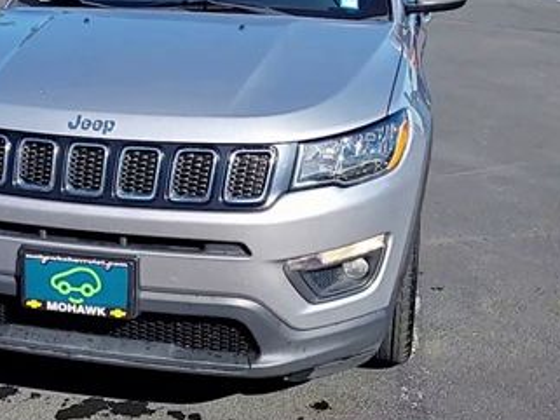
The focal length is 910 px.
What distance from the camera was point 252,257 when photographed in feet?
8.67

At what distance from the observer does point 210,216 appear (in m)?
2.62

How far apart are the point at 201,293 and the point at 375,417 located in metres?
0.91

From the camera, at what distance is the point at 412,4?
13.3 feet

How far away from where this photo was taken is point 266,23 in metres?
3.53

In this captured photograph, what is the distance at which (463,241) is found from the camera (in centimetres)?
484

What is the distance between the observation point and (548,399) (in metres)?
3.38

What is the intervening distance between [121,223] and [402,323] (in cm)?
121

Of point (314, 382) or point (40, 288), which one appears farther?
point (314, 382)

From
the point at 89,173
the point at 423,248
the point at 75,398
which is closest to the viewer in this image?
the point at 89,173

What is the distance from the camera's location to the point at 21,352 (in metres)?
2.86

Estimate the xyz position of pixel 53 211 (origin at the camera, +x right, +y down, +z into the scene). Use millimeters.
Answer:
(-664, 8, 2643)

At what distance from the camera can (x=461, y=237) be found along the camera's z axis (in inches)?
192

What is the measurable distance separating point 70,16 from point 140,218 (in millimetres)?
1315

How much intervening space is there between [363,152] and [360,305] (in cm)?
47

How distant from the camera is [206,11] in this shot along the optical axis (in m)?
3.70

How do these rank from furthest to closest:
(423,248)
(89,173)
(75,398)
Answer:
1. (423,248)
2. (75,398)
3. (89,173)

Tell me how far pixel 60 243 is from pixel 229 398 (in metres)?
0.96

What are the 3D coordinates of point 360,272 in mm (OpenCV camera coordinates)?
(240, 188, 2839)

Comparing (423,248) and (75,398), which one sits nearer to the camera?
(75,398)

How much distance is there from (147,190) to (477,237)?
8.70ft

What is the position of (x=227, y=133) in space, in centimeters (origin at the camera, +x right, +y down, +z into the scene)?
(-15, -22, 265)

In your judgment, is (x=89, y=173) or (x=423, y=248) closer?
(x=89, y=173)
